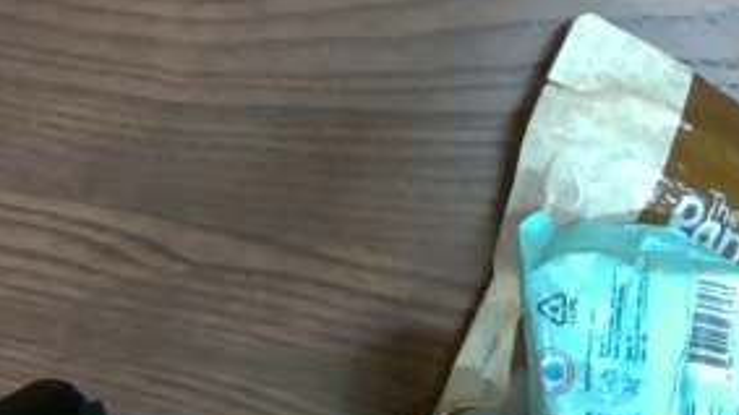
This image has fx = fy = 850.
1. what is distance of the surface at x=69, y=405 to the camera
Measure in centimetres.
approximately 10.1 cm
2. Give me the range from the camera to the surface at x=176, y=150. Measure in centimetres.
approximately 31.0 cm
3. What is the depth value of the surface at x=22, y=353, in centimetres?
approximately 32.6 cm
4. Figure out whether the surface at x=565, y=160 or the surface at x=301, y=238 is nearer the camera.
the surface at x=565, y=160
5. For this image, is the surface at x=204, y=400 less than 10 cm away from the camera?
no
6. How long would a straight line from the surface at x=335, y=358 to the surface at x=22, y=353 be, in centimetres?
approximately 11.1 cm
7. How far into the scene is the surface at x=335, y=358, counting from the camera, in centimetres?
approximately 30.9 cm
